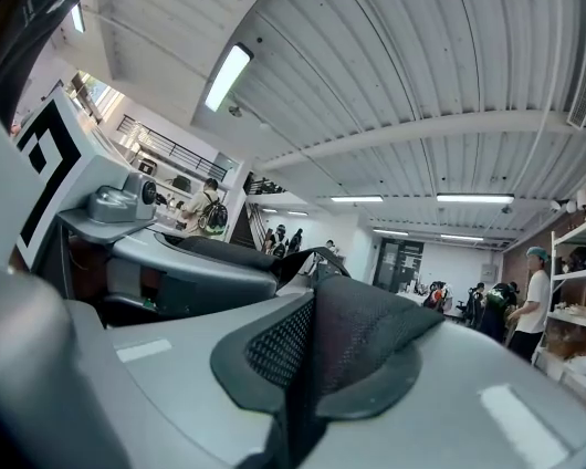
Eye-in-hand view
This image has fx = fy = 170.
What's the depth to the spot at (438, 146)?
1534 millimetres
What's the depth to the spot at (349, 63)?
1049 millimetres
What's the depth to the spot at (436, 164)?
1866 millimetres
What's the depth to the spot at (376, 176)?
2920 millimetres
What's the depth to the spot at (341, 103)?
1597 millimetres
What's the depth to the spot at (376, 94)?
1277 millimetres
